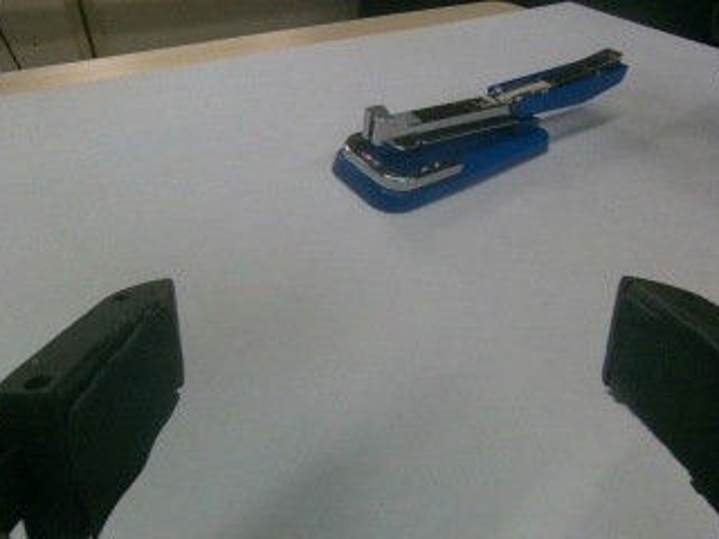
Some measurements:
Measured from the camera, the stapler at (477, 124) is 27.3 cm away.
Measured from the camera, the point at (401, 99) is 34.5 cm away.
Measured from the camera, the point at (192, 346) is 17.7 cm away.
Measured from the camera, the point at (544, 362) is 18.7 cm away.
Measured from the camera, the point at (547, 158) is 30.1 cm away.
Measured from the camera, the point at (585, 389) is 18.0 cm away.
